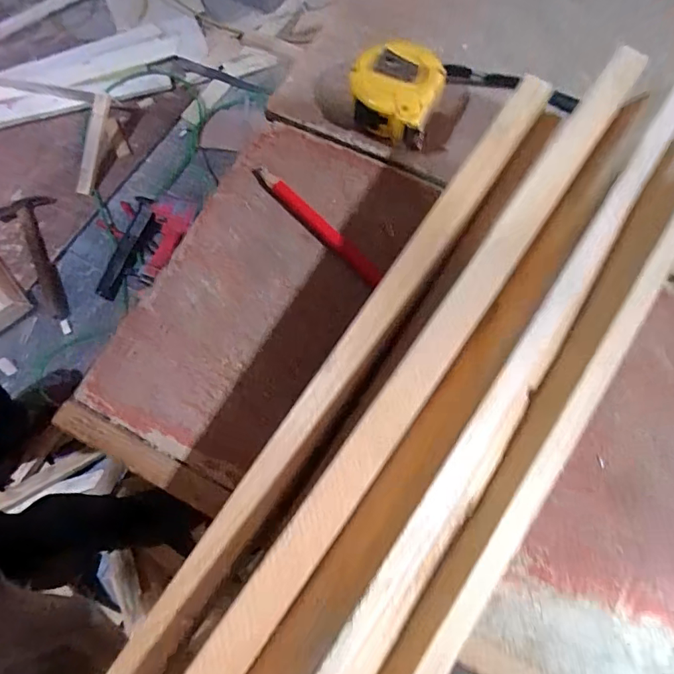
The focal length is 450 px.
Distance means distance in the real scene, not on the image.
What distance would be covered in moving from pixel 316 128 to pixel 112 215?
1140mm

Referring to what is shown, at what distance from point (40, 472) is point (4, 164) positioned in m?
1.006

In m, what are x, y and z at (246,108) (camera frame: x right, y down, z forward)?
(-0.284, -0.718, 1.414)

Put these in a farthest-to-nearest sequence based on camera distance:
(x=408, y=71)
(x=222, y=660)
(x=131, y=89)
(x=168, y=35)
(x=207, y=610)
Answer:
(x=168, y=35) > (x=131, y=89) > (x=408, y=71) > (x=207, y=610) > (x=222, y=660)

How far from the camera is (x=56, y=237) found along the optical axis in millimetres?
1275

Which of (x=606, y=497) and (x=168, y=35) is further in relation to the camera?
(x=168, y=35)

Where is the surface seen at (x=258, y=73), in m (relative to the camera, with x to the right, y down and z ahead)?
(-0.236, -0.790, 1.353)

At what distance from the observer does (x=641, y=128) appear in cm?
26.0

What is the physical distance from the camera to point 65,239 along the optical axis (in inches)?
50.03

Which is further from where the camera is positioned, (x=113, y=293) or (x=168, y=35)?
(x=168, y=35)

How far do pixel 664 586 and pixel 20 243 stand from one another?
150.4 cm

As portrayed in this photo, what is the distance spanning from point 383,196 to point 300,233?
66 millimetres

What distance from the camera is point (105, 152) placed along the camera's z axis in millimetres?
1362

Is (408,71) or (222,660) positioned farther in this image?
(408,71)

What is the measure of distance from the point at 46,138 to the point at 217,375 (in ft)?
5.067

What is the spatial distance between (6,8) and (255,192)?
2200 mm

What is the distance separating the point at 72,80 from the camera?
133.5 centimetres

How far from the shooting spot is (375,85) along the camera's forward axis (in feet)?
1.054

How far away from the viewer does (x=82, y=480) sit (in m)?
1.015

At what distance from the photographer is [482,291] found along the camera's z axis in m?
0.233

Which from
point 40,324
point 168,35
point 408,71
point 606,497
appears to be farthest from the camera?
point 168,35

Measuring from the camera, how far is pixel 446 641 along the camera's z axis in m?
0.196

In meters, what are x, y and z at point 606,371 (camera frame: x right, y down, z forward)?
(0.137, 0.018, 0.229)
